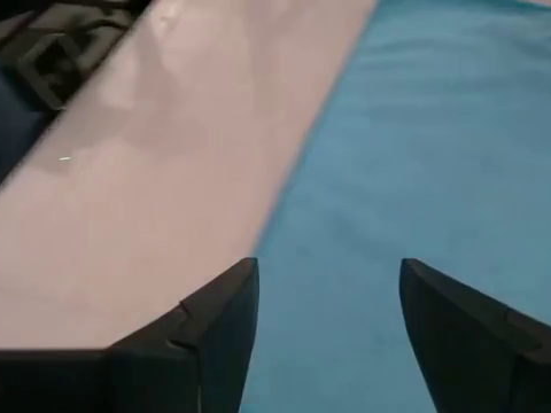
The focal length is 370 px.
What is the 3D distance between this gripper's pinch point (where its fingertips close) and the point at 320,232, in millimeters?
112

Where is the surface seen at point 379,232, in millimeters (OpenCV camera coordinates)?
(61, 15, 216)

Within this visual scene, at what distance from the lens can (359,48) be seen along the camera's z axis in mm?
317

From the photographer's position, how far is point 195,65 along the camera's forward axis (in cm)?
32.4

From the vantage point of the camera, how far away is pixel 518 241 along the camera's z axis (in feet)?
0.67

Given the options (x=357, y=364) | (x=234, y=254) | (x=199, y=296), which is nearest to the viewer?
(x=199, y=296)

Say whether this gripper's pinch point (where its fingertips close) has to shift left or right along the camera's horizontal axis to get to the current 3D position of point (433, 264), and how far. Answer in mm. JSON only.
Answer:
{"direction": "right", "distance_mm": 70}

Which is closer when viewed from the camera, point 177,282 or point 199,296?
point 199,296

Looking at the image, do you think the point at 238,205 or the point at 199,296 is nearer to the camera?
the point at 199,296

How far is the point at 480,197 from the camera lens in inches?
8.72

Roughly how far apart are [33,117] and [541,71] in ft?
1.33

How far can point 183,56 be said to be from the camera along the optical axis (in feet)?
1.09

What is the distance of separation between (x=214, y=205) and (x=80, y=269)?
8.4 centimetres

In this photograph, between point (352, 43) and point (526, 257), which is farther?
point (352, 43)

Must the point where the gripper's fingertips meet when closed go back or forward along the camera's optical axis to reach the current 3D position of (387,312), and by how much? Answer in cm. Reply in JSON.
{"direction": "forward", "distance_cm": 8.0}

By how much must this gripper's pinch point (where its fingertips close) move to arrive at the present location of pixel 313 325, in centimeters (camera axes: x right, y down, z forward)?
(0.3, 4.2, 8.1)

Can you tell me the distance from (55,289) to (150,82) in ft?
0.60

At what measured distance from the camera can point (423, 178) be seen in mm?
234

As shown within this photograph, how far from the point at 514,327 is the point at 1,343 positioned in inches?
9.29

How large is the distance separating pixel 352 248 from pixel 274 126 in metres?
0.11

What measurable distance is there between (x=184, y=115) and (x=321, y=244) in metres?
0.15

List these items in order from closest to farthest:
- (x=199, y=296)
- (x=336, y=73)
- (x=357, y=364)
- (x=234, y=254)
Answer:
(x=199, y=296) < (x=357, y=364) < (x=234, y=254) < (x=336, y=73)

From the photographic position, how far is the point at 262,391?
0.17m

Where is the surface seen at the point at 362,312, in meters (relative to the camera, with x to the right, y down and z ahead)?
(0.045, 0.055, 0.190)

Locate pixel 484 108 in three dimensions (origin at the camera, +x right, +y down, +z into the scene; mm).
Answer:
(154, -72, 264)

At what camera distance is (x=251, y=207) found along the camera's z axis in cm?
23.5

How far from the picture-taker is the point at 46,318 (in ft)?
0.68
